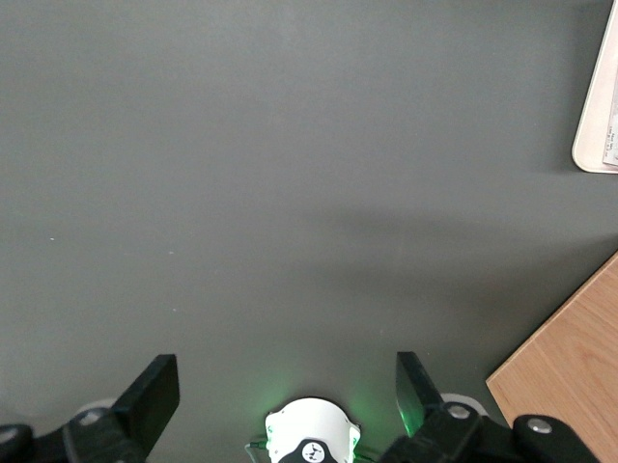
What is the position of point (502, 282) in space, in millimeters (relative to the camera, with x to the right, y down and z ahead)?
(316, 76, 618)

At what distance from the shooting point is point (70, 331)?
0.71 metres

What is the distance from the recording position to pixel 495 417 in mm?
714

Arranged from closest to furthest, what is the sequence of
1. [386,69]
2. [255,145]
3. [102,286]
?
[386,69] < [255,145] < [102,286]

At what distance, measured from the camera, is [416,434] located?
9.0 cm

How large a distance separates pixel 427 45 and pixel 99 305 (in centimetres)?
69.3

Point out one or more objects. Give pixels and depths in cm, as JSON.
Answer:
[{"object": "tray", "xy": [594, 107], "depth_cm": 51.6}]

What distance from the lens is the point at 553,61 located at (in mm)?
503

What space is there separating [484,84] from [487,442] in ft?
1.75

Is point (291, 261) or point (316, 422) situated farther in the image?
point (316, 422)

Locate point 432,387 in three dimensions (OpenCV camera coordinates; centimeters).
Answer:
(3.8, 4.8, 11.8)

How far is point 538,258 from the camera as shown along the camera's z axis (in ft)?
1.97

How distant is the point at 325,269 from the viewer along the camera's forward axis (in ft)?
2.07

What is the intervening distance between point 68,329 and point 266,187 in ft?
1.58

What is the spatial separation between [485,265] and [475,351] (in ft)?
0.55

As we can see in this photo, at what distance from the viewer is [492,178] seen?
22.12 inches

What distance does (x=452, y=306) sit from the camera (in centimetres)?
63.9

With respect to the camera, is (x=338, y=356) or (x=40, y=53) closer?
(x=40, y=53)
